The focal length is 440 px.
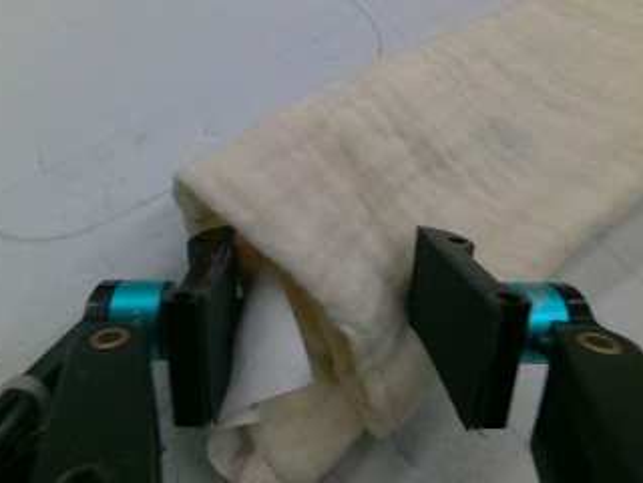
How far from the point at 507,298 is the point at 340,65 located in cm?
11.0

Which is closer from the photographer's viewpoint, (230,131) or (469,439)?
(469,439)

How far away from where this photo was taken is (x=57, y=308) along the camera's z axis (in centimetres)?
10.4

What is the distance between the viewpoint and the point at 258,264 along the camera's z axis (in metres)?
0.087

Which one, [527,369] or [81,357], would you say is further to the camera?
[527,369]

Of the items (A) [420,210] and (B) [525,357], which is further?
(A) [420,210]

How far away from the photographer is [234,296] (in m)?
0.086

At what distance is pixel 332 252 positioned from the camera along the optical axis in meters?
0.086

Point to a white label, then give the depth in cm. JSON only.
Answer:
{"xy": [270, 343], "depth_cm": 8.0}

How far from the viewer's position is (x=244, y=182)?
0.083 meters

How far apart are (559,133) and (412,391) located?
0.303 ft

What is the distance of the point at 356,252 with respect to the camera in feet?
0.289

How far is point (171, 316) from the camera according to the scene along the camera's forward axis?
66mm

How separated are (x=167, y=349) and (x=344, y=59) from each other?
4.82 inches

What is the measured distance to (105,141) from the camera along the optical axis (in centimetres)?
12.6

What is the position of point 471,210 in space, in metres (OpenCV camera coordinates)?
(0.034, -0.007, 0.103)

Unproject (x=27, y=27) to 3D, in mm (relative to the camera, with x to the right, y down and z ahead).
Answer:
(-102, -75, 142)

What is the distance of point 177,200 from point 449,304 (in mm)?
56
